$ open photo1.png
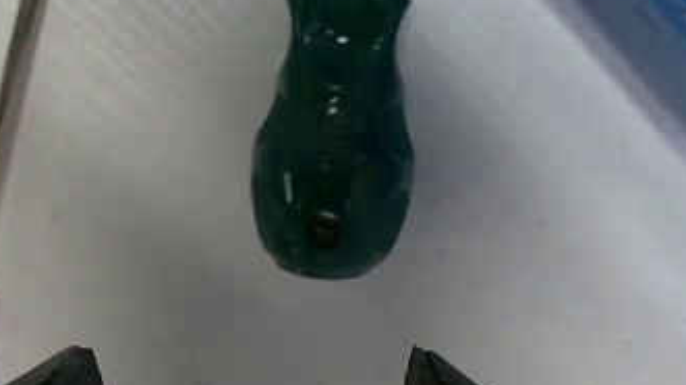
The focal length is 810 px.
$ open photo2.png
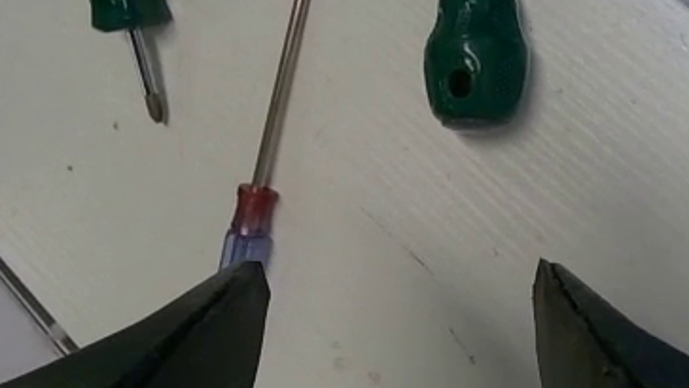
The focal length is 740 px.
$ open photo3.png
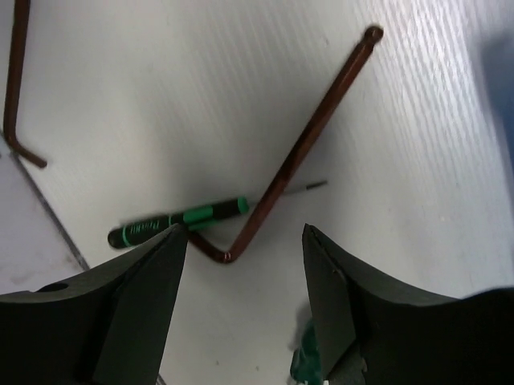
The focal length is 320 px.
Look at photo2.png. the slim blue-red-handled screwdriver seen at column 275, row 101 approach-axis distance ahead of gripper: 5.0 inches.
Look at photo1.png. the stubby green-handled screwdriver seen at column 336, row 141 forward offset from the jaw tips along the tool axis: 1.5 inches.
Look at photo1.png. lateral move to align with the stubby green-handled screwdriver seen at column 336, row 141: Right: 0.6 inches.
